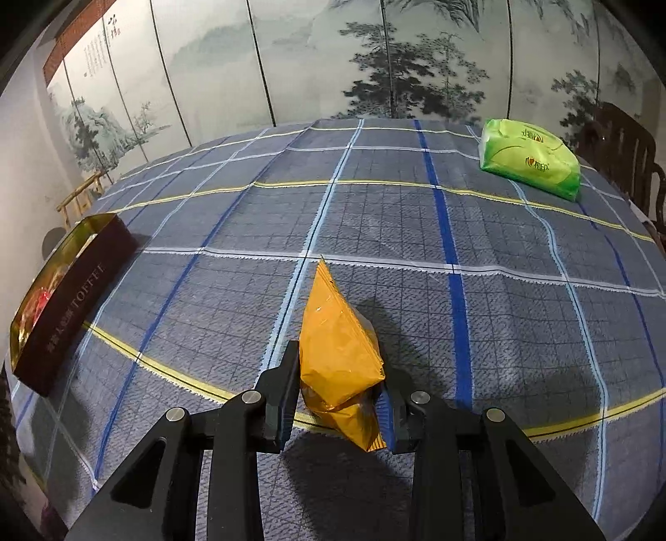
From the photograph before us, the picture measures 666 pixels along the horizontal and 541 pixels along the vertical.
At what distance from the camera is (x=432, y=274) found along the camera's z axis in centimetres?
15.8

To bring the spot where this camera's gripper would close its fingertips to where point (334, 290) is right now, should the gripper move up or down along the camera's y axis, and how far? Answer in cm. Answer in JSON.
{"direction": "up", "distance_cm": 3.3}

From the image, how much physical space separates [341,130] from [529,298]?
1.263 ft

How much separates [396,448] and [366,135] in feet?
1.340

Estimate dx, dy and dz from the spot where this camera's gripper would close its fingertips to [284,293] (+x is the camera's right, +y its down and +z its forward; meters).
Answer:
(-0.033, -0.029, 0.035)

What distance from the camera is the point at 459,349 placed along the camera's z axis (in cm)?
12.3

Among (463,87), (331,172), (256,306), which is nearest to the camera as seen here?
(256,306)

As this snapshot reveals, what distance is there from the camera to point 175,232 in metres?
0.243

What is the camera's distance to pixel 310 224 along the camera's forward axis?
209 millimetres

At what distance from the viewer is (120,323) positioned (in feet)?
0.546

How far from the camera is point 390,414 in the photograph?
0.074m

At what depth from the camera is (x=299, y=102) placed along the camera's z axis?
2.730 feet

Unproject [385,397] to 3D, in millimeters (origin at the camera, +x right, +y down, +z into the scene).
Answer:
(18, 40, 81)

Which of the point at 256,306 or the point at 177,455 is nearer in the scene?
the point at 177,455

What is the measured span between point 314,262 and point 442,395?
120 millimetres

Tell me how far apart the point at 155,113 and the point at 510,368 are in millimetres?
1636

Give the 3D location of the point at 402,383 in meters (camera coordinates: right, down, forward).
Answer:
(0.025, 0.036, 0.085)

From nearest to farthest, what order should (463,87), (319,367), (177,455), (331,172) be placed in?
1. (177,455)
2. (319,367)
3. (331,172)
4. (463,87)

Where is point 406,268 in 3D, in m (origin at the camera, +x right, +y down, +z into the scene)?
(0.048, -0.009, 0.165)

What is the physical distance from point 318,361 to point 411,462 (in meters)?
0.065

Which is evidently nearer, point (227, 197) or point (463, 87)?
point (227, 197)

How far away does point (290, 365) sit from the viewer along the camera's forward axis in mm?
96

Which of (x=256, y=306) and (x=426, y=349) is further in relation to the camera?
(x=256, y=306)

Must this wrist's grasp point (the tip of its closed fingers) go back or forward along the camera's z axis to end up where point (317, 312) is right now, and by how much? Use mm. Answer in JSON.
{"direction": "back", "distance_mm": 21}

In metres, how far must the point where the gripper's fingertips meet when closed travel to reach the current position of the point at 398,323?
0.038

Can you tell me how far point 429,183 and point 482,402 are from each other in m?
0.209

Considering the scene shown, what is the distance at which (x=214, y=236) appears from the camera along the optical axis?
0.728 feet
